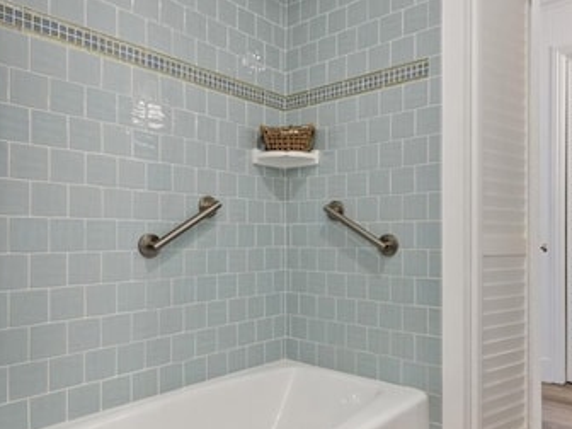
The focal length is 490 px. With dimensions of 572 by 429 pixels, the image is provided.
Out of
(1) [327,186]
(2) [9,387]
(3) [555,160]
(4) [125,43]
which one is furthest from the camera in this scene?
(3) [555,160]

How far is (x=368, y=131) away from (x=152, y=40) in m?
0.97

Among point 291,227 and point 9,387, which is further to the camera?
point 291,227

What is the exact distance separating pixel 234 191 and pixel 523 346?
147cm

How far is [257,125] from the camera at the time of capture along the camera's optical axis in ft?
7.85

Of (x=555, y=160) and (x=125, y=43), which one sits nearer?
(x=125, y=43)

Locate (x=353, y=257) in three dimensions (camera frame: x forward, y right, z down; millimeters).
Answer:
(2224, 314, 205)

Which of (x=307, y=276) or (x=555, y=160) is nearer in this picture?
(x=307, y=276)

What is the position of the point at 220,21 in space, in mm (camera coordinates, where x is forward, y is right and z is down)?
(2249, -288, -858)

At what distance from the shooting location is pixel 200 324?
2104mm

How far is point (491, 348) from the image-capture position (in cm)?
195

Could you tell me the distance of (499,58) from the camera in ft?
6.75

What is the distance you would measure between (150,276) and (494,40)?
172 cm

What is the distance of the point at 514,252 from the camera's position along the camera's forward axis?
6.78ft

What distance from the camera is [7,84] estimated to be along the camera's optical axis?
1.59 m

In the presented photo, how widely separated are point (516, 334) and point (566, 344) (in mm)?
1624

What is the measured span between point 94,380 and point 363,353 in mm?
1120

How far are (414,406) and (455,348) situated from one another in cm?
28

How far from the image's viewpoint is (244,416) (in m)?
2.08

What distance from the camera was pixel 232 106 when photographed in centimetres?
227

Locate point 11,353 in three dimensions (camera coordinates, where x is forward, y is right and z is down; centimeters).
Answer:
(157, -87, 45)

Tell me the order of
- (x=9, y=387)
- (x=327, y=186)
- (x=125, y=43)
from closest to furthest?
(x=9, y=387)
(x=125, y=43)
(x=327, y=186)

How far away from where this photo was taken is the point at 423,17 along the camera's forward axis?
2.06 m
